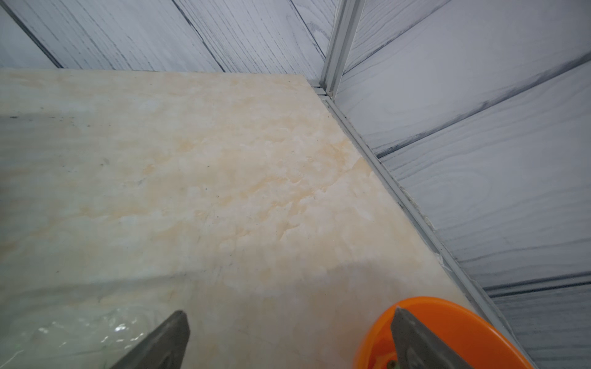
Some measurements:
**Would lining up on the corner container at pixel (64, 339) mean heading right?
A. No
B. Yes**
A

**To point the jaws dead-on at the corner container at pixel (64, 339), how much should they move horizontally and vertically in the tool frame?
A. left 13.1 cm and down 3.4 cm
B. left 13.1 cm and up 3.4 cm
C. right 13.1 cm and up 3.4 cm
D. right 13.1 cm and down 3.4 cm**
A

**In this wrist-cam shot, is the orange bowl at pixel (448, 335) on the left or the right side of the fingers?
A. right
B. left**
A

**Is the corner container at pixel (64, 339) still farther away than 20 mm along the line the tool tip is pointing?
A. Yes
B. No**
B

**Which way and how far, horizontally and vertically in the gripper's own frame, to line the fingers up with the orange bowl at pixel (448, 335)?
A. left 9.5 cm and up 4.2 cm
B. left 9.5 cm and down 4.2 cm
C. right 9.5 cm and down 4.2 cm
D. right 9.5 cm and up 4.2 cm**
C

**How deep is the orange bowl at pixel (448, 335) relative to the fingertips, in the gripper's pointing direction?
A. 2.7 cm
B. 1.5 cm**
B

